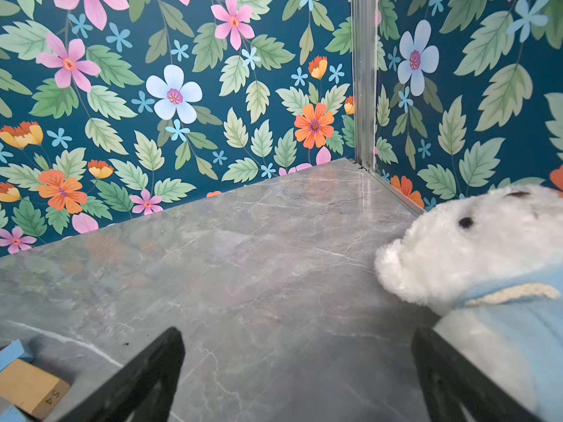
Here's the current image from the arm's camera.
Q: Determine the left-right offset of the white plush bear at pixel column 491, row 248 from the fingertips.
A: Roughly 126 millimetres right for the white plush bear at pixel column 491, row 248.
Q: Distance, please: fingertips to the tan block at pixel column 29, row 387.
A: approx 287 millimetres
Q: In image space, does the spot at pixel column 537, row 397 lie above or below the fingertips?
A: The spot at pixel column 537, row 397 appears below the fingertips in the photo.
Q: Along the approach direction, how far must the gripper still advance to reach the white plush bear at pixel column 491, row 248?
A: That'd be 63 millimetres.
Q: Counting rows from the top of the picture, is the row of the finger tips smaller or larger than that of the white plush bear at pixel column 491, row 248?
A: The row number is larger for the finger tips.
